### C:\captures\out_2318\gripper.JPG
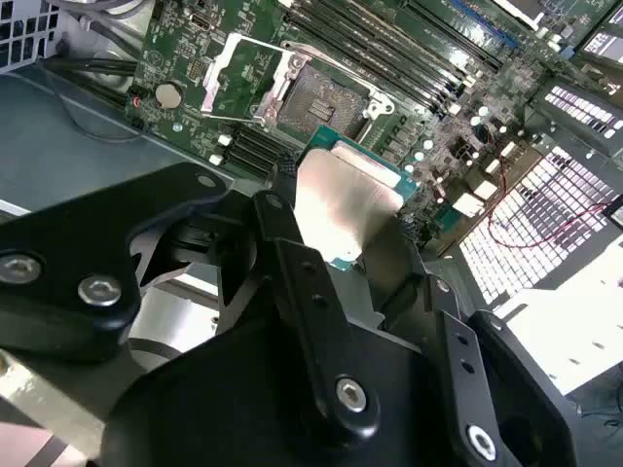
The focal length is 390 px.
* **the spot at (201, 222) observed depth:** 10 cm.
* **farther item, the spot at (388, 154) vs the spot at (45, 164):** The spot at (388, 154).
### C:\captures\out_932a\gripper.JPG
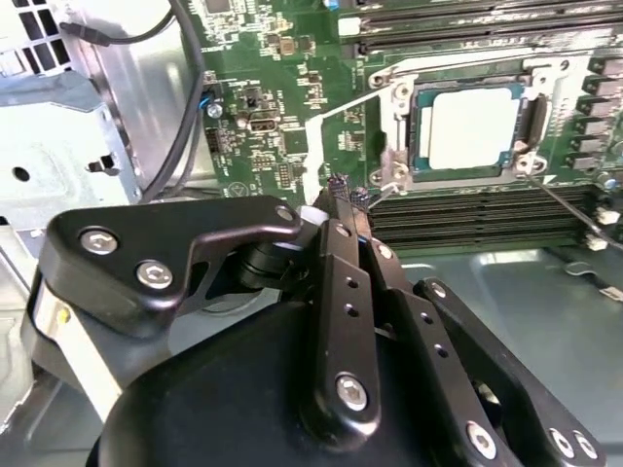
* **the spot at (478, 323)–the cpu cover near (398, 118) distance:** 13 cm.
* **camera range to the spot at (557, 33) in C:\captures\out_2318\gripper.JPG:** 27 cm.
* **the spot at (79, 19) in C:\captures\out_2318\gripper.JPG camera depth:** 29 cm.
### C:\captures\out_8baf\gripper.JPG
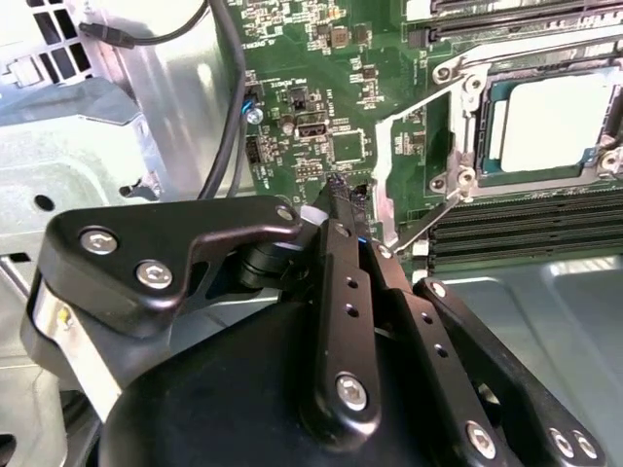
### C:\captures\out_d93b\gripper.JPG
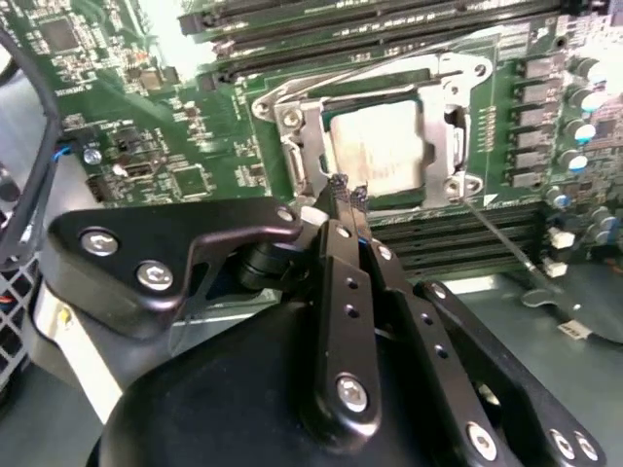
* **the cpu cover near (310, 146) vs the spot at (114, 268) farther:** The cpu cover near (310, 146).
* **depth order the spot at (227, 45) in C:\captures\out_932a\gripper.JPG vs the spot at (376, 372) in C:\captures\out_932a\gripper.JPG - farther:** The spot at (227, 45) in C:\captures\out_932a\gripper.JPG.
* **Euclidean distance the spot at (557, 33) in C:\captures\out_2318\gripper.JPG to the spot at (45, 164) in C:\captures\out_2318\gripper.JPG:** 36 cm.
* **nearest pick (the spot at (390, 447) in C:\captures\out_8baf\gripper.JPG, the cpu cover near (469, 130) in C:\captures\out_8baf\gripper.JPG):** The spot at (390, 447) in C:\captures\out_8baf\gripper.JPG.
